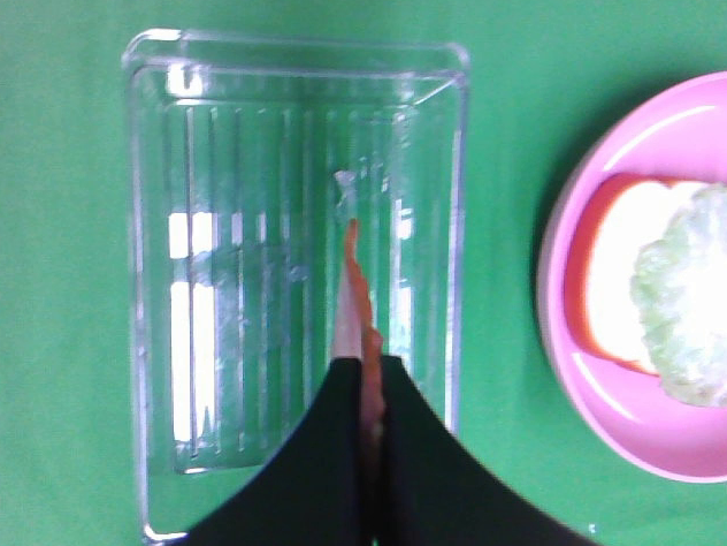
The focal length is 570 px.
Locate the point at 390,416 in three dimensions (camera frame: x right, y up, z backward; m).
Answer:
(0.004, -0.023, -0.092)

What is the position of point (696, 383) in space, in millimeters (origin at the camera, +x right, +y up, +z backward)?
(172, -57, -300)

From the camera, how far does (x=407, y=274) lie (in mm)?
288

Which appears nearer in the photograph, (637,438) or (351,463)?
(351,463)

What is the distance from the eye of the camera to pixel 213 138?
0.260 m

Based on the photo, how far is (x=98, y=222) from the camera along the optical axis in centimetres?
25.5

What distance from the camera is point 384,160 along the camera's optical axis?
277 millimetres

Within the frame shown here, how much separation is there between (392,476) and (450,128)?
229 mm

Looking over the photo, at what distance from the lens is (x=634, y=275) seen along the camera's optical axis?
0.937ft

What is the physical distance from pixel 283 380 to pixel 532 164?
0.167 m

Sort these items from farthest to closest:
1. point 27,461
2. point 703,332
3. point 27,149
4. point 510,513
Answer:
point 703,332, point 27,461, point 27,149, point 510,513

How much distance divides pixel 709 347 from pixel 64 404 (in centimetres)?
31.7

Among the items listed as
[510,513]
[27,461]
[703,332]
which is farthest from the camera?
[703,332]

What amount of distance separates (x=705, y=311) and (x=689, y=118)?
0.100 metres

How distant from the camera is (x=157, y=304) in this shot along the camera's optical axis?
266 millimetres

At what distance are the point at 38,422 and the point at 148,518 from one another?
69 millimetres

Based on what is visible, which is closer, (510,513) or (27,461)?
(510,513)

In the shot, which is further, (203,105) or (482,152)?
(482,152)

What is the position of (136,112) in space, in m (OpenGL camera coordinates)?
(-0.101, 0.071, -0.251)

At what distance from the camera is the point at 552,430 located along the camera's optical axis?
319 millimetres

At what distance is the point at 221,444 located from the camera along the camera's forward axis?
0.280m

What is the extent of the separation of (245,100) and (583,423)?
24.8 cm

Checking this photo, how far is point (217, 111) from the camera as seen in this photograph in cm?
25.8
